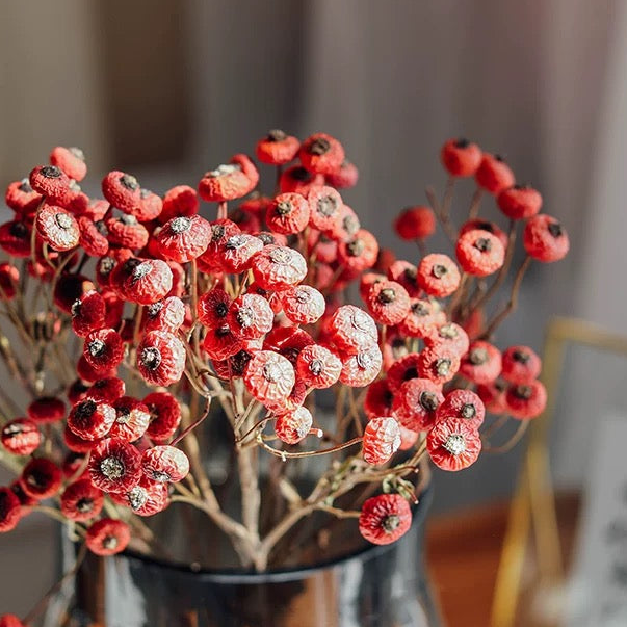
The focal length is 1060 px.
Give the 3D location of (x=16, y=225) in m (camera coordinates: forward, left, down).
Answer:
(0.41, 0.11, -0.03)

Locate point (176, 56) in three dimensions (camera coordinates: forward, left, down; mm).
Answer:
(1243, 159, -298)

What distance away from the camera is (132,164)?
128cm

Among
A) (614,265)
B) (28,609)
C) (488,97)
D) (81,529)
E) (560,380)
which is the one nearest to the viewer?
(81,529)

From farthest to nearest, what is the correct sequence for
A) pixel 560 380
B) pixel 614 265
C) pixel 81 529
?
pixel 614 265 > pixel 560 380 > pixel 81 529

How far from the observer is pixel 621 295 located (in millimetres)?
840

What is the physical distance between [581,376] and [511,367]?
27 cm

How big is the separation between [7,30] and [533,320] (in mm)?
626

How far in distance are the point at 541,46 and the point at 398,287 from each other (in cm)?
64

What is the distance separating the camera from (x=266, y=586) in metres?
0.42

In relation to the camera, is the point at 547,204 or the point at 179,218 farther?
the point at 547,204

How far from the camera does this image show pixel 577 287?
94 centimetres

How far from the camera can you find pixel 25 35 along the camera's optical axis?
1144 mm

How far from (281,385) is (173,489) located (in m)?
0.17

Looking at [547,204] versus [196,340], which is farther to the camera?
[547,204]

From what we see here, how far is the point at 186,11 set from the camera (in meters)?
1.22

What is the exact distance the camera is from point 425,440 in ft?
1.16

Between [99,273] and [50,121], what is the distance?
85cm

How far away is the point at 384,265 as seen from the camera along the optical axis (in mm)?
467

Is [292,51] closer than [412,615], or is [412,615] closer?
[412,615]

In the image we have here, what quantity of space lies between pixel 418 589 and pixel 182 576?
119mm

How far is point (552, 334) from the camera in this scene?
2.27ft

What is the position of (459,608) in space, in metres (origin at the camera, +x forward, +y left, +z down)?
(0.76, -0.11, 0.21)
